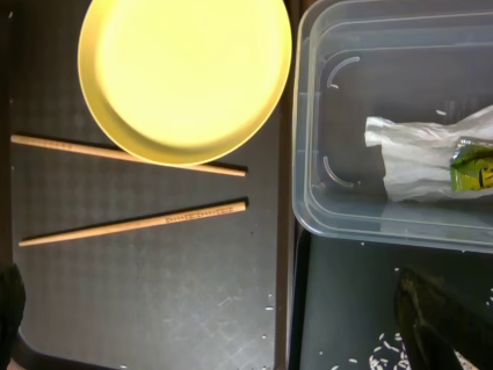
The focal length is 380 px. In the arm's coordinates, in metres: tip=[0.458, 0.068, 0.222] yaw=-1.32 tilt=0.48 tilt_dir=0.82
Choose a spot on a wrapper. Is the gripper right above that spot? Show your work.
Wrapper: pixel (486, 151)
Spot straight below the gripper: (279, 194)
Gap right in the picture ≈ 0.137 m
Gap up in the picture ≈ 0.037 m
Picture right, in the arm's axes = (cos(yaw), sin(yaw)) = (cos(-1.32), sin(-1.32)) = (0.248, -0.969)
Picture up, in the arm's axes = (-sin(yaw), cos(yaw)) = (0.969, 0.248)
Move = gap right · picture right + gap up · picture up = 0.137 · (0.248, -0.969) + 0.037 · (0.969, 0.248) = (0.070, -0.124) m
Target = tip + move = (0.458, 0.068) + (0.070, -0.124) = (0.528, -0.056) m
Length of the move = √(0.070² + (-0.124)²) = 0.142 m
Lined up (within 0.02 m)? 0.142 ≥ 0.02, so no
